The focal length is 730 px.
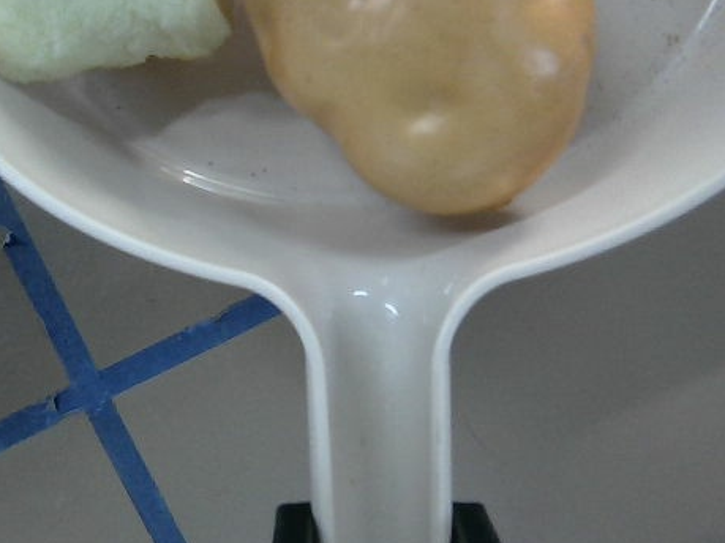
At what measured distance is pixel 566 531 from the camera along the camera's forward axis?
0.264m

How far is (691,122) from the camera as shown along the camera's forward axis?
0.573ft

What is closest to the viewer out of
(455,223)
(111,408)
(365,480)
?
(365,480)

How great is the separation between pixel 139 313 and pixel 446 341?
13.9 cm

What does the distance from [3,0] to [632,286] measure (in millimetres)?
211

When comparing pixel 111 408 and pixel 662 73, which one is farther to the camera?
pixel 111 408

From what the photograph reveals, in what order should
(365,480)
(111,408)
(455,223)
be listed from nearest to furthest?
(365,480) → (455,223) → (111,408)

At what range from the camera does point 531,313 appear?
0.260 meters

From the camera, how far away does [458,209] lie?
0.166m

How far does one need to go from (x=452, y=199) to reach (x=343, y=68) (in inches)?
1.46

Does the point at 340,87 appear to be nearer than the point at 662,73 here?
Yes

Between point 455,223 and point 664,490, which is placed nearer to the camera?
point 455,223

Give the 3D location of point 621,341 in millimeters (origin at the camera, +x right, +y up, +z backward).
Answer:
(90, -25, -261)

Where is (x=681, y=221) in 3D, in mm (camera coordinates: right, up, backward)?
(110, 17, -260)

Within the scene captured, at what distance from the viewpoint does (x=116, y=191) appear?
16.7 centimetres

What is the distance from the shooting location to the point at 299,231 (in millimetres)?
176

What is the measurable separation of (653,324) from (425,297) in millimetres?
139

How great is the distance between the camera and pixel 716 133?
16.4 centimetres

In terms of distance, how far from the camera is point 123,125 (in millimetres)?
193

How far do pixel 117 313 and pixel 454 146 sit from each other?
147 millimetres

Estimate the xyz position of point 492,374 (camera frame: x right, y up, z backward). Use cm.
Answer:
(4.5, -3.6, -26.0)

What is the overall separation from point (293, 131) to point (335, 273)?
0.174 feet

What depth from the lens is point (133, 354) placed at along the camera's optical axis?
253 mm
